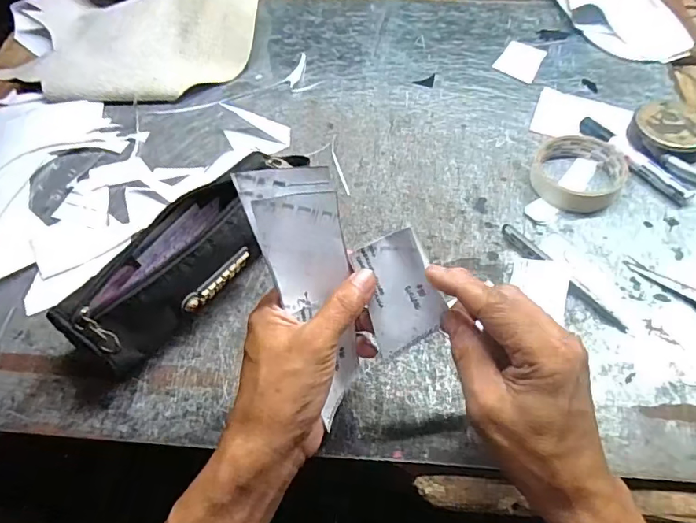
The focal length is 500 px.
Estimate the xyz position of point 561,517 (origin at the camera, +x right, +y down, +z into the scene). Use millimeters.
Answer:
(109, 131, 258)

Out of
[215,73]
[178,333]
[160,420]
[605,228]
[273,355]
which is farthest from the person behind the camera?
[215,73]

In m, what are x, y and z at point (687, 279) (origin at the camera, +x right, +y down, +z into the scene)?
(0.285, 0.015, 0.422)

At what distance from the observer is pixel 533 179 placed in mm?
496

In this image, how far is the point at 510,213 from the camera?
1.567 feet

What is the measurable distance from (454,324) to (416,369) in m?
0.10

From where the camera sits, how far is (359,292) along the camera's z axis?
0.31 m

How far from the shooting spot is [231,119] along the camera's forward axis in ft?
1.86

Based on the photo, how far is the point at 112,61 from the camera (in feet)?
1.99

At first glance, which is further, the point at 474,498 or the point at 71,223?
the point at 71,223

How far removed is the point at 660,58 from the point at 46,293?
72.0 cm

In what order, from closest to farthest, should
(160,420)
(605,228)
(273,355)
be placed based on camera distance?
(273,355) < (160,420) < (605,228)

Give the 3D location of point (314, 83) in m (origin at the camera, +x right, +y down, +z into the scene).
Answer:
(-0.040, -0.212, 0.601)

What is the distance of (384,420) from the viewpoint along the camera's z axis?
36.6 cm

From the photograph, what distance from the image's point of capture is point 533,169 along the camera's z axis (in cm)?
50.1

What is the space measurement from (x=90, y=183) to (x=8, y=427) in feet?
0.80

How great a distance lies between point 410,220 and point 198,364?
0.23 m

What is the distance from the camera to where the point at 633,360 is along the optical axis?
1.263 ft

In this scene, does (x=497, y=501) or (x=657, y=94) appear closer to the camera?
(x=497, y=501)

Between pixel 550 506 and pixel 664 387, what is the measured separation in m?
0.17

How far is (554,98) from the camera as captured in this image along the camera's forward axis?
1.856ft

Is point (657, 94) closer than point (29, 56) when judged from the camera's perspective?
Yes

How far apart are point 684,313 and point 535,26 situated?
0.44m
